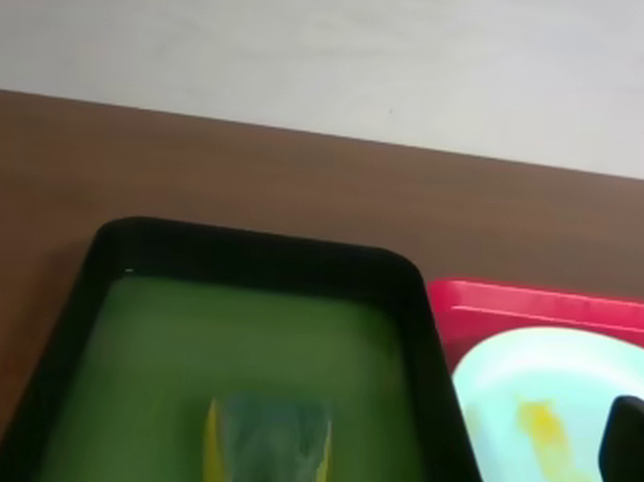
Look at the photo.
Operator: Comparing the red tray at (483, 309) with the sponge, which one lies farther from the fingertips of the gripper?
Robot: red tray
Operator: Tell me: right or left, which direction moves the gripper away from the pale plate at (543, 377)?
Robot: left
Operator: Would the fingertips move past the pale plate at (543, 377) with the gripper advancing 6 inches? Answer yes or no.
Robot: no
